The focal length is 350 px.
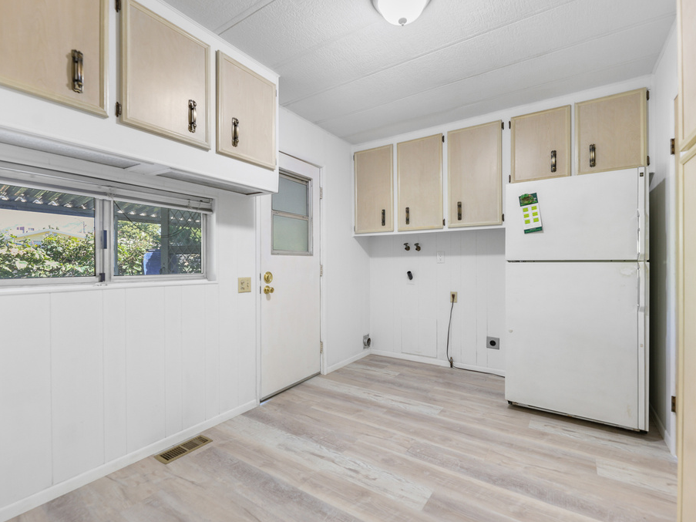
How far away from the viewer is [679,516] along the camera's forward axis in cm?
105

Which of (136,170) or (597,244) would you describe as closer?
(136,170)

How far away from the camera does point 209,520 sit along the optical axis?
148 centimetres

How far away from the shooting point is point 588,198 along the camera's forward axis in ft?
7.19

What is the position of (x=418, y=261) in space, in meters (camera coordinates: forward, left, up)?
(3.76, -0.77, 0.00)

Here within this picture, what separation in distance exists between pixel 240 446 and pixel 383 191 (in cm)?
256

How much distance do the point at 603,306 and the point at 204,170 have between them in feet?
8.21

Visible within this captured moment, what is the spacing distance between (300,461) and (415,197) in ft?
8.02

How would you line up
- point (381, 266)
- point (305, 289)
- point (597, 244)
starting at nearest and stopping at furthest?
point (597, 244) < point (305, 289) < point (381, 266)

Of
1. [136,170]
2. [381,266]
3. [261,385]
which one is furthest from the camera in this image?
[381,266]

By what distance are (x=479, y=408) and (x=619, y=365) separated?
0.94m

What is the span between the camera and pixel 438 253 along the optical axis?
11.9ft

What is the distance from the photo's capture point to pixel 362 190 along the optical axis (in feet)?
12.2

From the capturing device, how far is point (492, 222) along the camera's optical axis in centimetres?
297

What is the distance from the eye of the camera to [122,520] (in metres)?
1.48

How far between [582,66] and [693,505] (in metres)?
2.44

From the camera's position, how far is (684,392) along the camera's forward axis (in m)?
1.02

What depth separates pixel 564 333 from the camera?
2278 millimetres

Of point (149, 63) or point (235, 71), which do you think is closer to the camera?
point (149, 63)

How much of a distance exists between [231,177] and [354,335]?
2.32 m

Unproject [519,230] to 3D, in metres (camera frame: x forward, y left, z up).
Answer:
(2.46, -1.22, 0.21)

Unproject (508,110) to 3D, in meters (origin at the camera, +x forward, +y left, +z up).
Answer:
(2.92, -1.35, 1.27)

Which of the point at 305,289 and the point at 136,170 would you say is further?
the point at 305,289
